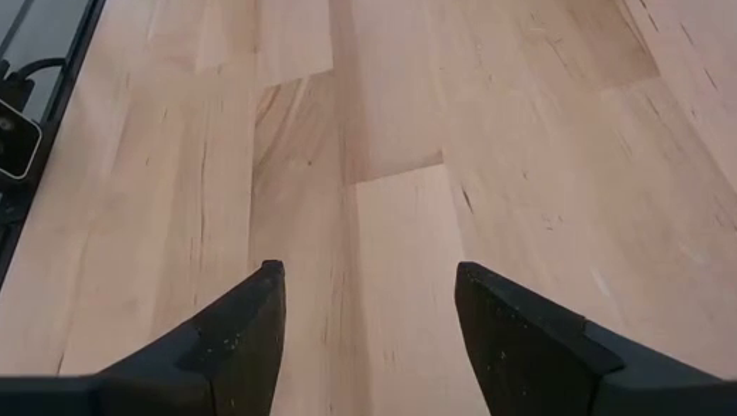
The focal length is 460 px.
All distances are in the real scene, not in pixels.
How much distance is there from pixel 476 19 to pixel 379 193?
0.365 feet

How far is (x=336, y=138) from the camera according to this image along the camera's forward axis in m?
0.225

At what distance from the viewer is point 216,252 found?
21.0cm

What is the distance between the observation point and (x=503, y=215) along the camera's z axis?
7.23 inches

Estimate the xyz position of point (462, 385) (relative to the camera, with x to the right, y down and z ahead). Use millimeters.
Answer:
(31, 59, 158)

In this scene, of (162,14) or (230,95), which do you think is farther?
(162,14)

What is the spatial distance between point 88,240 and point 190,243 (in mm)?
66

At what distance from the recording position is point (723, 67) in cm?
19.2

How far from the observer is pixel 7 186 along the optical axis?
0.832ft

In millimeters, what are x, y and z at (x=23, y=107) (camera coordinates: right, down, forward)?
(-224, -65, 280)

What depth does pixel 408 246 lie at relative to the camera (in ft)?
0.615

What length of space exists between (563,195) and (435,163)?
0.052 meters

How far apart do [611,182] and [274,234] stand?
13.8 cm

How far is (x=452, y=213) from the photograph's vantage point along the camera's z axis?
0.190 metres

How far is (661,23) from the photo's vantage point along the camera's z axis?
21.0 cm

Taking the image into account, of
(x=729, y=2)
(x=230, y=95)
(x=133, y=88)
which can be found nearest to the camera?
(x=729, y=2)

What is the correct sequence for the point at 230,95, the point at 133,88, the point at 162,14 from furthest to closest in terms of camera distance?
the point at 162,14 → the point at 133,88 → the point at 230,95

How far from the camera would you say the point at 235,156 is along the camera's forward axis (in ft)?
0.777

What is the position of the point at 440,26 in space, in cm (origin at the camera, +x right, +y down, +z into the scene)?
(3.8, -9.6, 24.6)

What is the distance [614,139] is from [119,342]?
8.86 inches

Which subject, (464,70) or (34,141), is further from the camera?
(34,141)

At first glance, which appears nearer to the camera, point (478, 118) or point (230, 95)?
point (478, 118)

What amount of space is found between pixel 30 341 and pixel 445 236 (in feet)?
0.664
